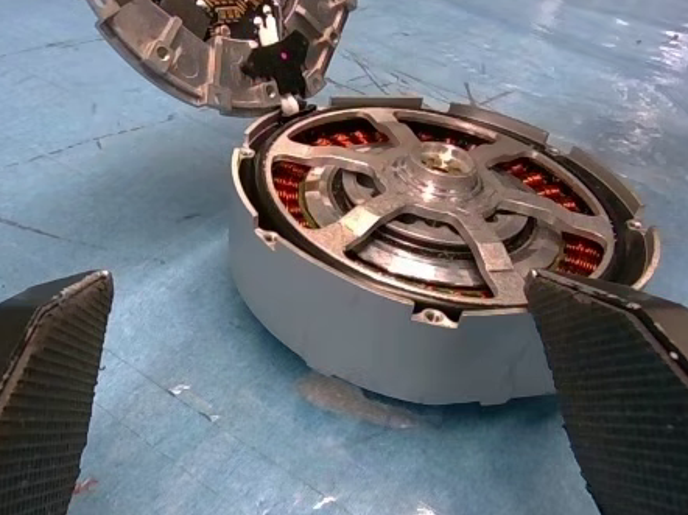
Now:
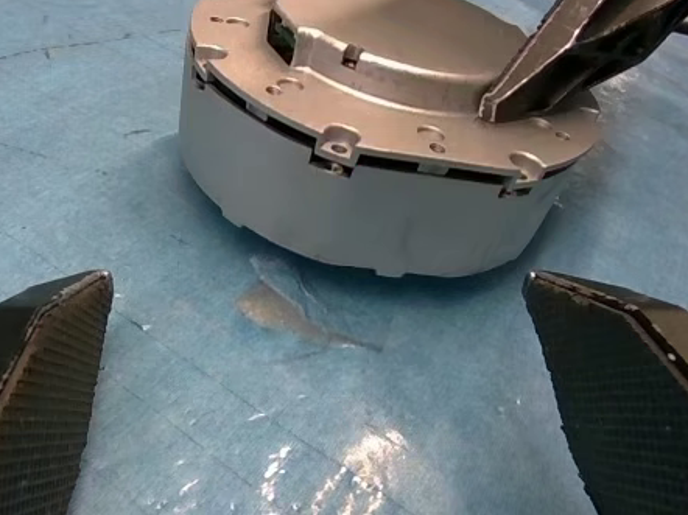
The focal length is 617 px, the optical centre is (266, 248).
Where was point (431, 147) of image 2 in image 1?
moved
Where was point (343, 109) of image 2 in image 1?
moved
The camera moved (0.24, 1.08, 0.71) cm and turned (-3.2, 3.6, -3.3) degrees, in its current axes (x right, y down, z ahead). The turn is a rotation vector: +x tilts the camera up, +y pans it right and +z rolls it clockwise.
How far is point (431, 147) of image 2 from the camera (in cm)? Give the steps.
Match in image 1: it moved, so can't triangulate
Estimated depth ≈ 10.8 cm
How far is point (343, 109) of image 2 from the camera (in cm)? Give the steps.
Match in image 1: it moved, so can't triangulate
Estimated depth ≈ 11.3 cm
